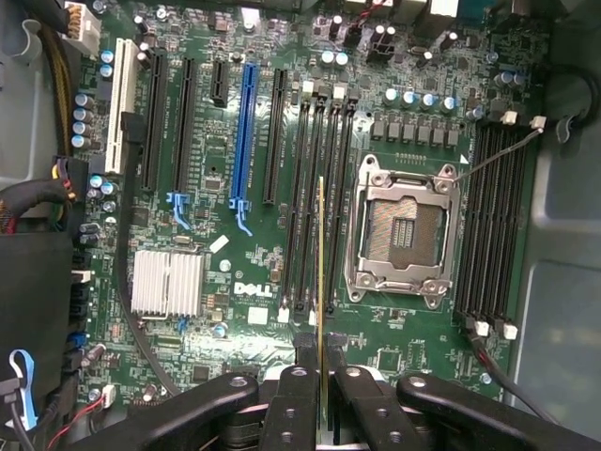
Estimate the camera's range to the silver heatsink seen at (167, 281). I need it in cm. approx. 25.0 cm
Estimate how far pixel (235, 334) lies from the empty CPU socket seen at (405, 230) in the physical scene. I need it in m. approx. 0.140 m
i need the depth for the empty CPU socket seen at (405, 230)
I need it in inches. approx. 10.2 in
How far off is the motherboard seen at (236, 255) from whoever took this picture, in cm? approx. 25.8 cm
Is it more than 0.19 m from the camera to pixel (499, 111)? yes
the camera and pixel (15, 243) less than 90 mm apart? no
